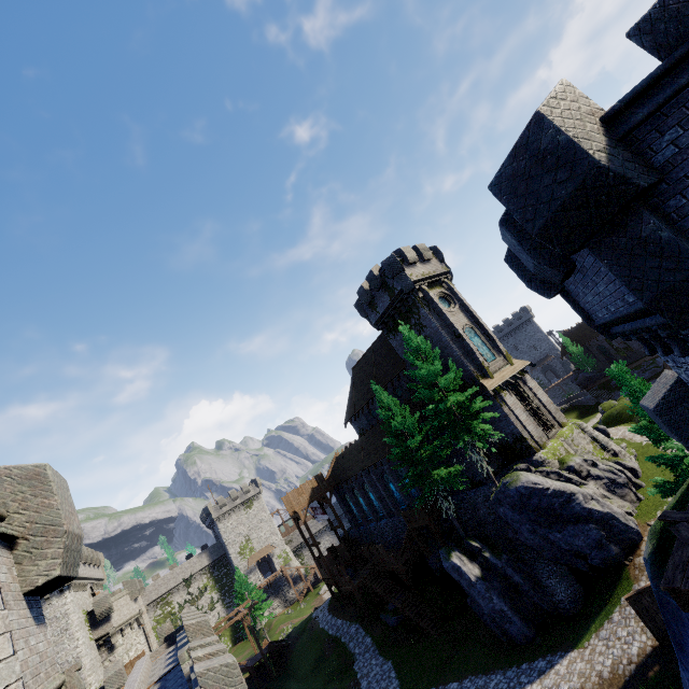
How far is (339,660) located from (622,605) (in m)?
25.2

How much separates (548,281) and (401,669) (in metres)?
31.7

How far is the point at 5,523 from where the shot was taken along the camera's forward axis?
209 inches

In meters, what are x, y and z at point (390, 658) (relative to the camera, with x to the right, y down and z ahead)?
(3.74, 25.68, 28.19)

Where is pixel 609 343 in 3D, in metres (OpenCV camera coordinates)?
(43.28, -0.09, 56.19)

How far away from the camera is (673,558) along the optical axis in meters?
5.18

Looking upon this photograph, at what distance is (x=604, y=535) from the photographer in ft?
65.7

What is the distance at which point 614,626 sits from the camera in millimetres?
17875

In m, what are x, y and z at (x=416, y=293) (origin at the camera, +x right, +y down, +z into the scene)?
(6.42, -4.58, 30.88)

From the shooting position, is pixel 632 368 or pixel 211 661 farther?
pixel 632 368

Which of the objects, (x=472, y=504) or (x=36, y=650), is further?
(x=472, y=504)

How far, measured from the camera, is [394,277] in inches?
1213

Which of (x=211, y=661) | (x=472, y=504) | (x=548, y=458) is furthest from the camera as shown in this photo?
(x=472, y=504)

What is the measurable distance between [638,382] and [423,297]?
17.6 metres

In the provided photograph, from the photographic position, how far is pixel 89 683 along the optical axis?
1152 inches

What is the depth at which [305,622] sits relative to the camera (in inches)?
1673

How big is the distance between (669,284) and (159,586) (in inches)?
3117

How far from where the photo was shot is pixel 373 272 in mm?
32281

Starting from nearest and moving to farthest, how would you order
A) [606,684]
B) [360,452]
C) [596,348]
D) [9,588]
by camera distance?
[9,588] < [606,684] < [360,452] < [596,348]

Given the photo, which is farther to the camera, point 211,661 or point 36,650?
point 211,661

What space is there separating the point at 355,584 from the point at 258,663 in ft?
72.4

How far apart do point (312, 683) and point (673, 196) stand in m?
43.9

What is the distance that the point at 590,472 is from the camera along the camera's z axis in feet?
77.8
